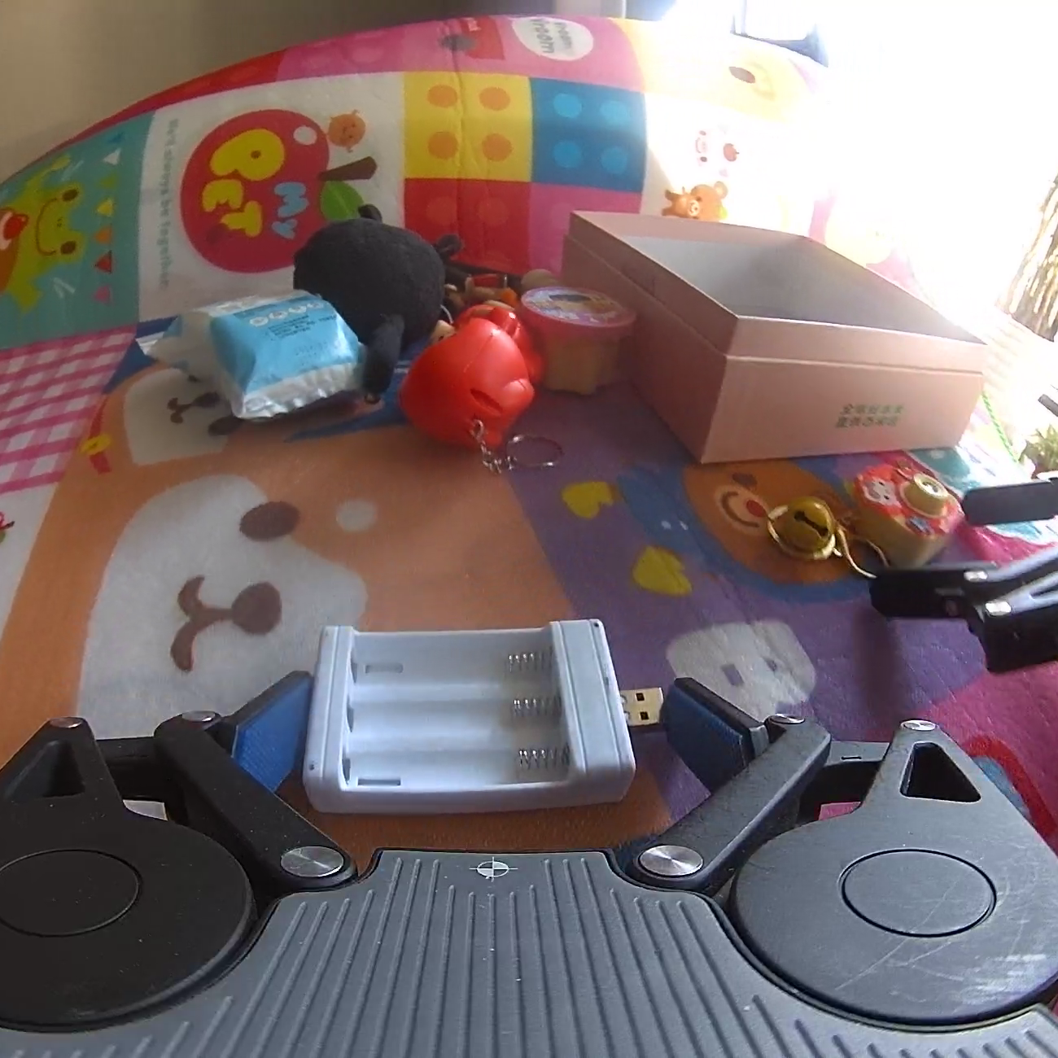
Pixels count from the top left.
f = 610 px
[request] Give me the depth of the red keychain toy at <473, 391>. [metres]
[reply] 0.217 metres.
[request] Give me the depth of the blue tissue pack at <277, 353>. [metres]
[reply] 0.236 metres.
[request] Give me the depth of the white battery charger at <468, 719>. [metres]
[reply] 0.135 metres.
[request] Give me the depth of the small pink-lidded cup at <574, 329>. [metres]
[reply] 0.258 metres.
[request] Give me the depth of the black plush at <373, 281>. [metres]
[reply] 0.278 metres.
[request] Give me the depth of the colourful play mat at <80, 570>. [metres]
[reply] 0.190 metres.
